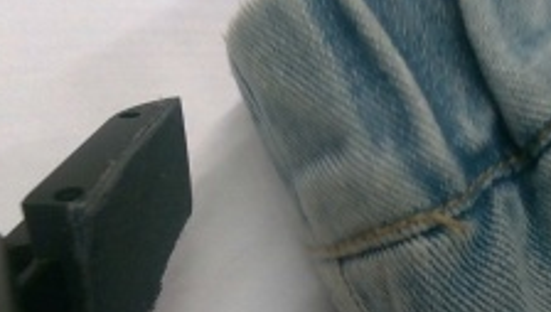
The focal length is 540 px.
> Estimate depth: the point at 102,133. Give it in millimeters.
93mm or so.
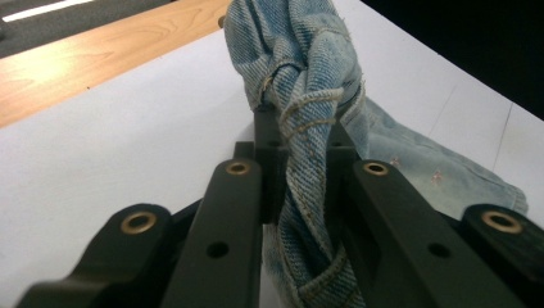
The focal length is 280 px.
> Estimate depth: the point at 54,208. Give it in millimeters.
209mm or so.
